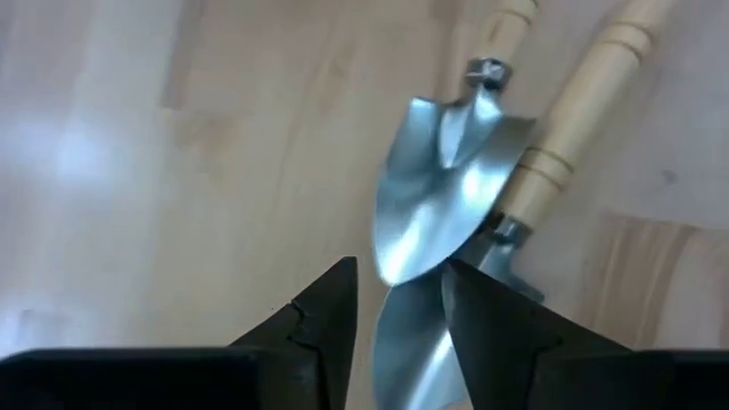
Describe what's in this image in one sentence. A black two-finger gripper is above two overlapping metal trowels with light wooden handles on a pale wood surface.
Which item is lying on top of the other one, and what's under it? One metal trowel is lying partly on top of another trowel.
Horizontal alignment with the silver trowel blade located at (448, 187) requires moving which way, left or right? The side of the gripper that the silver trowel blade located at (448, 187) is on is the right.
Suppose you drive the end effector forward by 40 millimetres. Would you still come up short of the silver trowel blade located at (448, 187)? no
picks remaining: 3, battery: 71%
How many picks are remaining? There are 3 picks remaining.
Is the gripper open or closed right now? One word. Open
